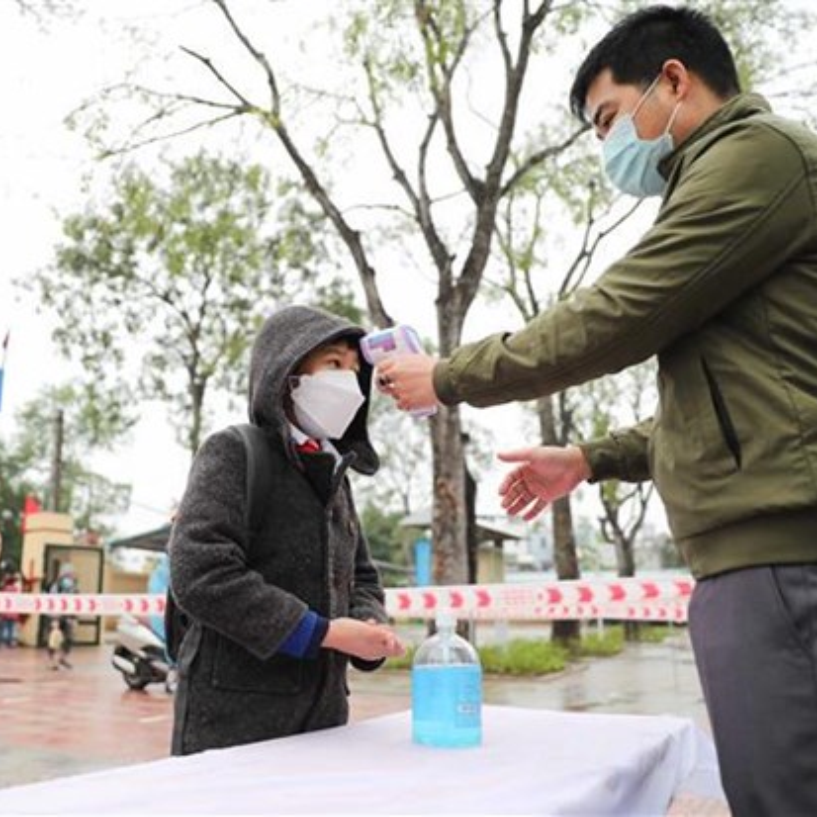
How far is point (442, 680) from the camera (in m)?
1.721
